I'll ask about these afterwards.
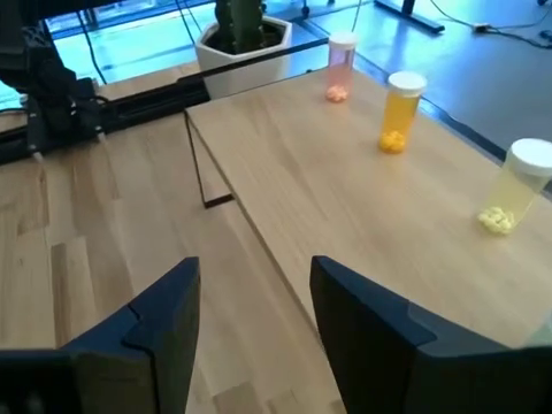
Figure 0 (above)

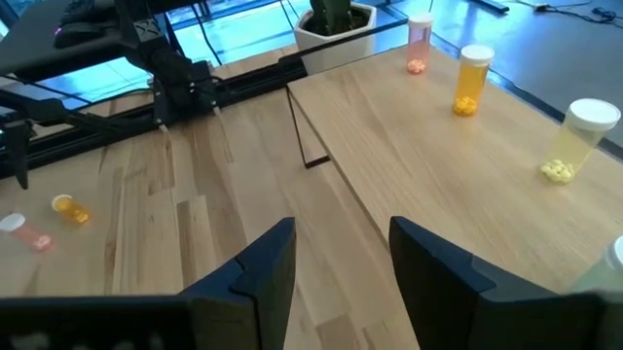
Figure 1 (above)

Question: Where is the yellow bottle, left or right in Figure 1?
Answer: Right

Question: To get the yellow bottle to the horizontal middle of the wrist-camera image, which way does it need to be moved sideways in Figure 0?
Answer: Left

